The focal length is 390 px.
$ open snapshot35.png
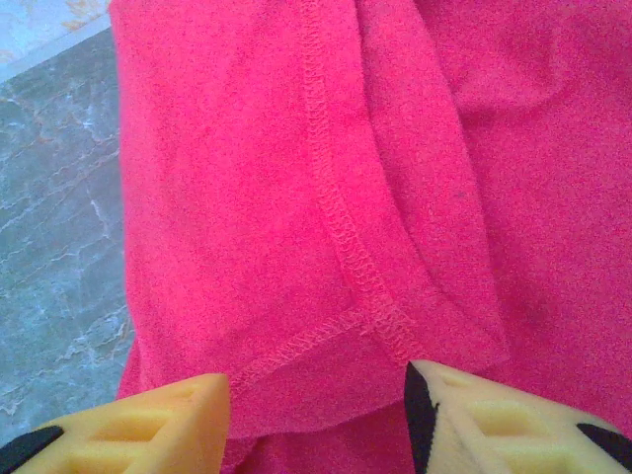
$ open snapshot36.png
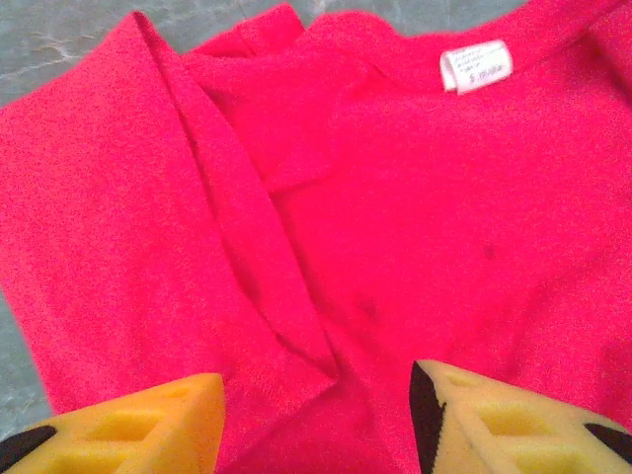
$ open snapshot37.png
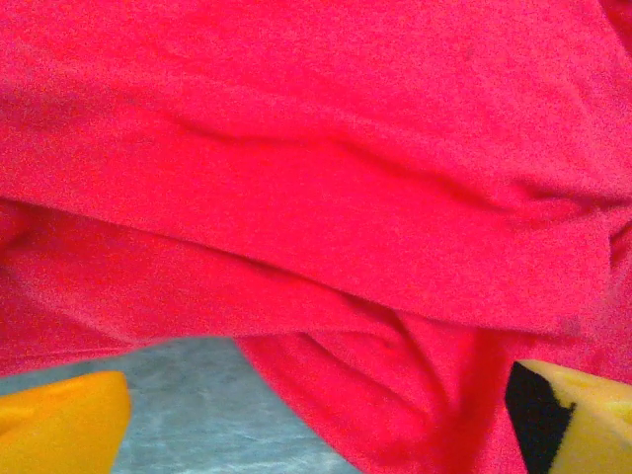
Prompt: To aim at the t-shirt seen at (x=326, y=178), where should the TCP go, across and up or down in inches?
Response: 0.2 inches right and 0.6 inches up

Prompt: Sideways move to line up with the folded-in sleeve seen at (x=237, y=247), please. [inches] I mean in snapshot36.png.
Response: 1.4 inches left

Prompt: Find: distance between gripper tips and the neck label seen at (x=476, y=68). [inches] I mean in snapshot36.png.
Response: 6.1 inches

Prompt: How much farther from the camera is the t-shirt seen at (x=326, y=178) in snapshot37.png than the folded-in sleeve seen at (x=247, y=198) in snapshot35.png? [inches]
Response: 2.0 inches

